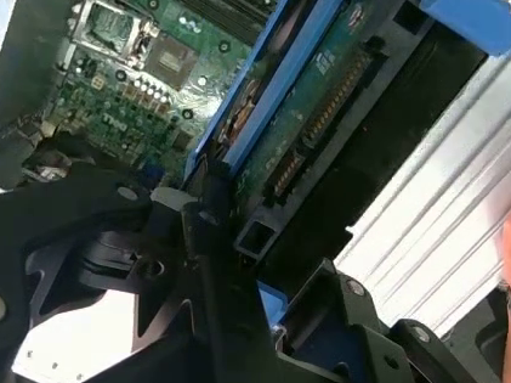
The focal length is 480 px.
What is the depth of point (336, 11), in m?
0.132
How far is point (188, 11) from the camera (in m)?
0.439
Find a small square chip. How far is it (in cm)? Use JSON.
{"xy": [171, 60], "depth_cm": 46.1}
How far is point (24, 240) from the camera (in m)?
0.085
